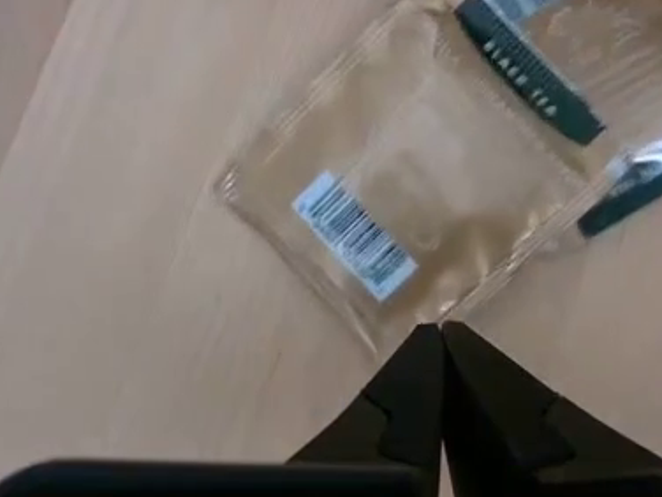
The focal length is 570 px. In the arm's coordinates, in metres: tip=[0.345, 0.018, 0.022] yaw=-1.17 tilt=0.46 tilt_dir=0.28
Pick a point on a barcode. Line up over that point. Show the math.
Barcode: pixel (360, 244)
Spot straight below the gripper: (406, 344)
Gap right in the picture ~ -0.011 m
Gap up in the picture ~ 0.024 m
Picture right, in the arm's axes = (cos(yaw), sin(yaw)) = (cos(-1.17), sin(-1.17)) = (0.390, -0.921)
Picture up, in the arm's axes = (-sin(yaw), cos(yaw)) = (0.921, 0.390)
Move = gap right * picture right + gap up * picture up = -0.011 * (0.390, -0.921) + 0.024 * (0.921, 0.390) = (0.018, 0.019) m
Goal = tip + move = (0.345, 0.018) + (0.018, 0.019) = (0.363, 0.037) m
Length of the move = sqrt(0.018**2 + 0.019**2) = 0.026 m
Lined up already (within 0.02 m)? 0.026 >= 0.02, so no
